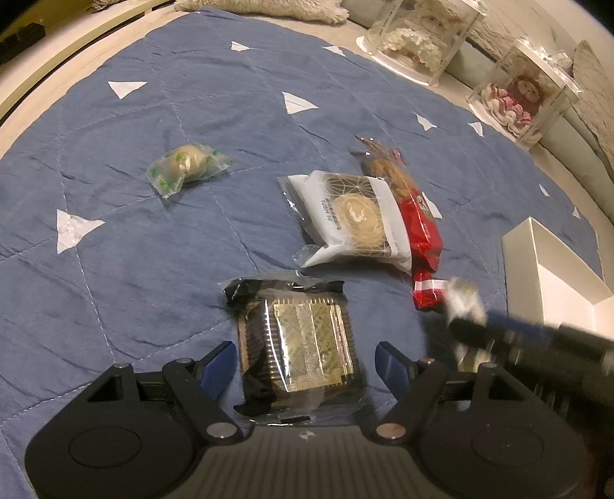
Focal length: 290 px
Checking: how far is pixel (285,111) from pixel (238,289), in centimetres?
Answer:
Roughly 18.6 centimetres.
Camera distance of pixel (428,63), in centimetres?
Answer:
39.3 centimetres from the camera.
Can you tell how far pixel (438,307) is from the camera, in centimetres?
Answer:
Approximately 21.5 centimetres.
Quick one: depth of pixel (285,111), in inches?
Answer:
I'd say 9.3 inches.
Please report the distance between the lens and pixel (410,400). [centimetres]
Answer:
Its depth is about 7.2 centimetres.
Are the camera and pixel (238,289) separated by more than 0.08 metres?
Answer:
Yes
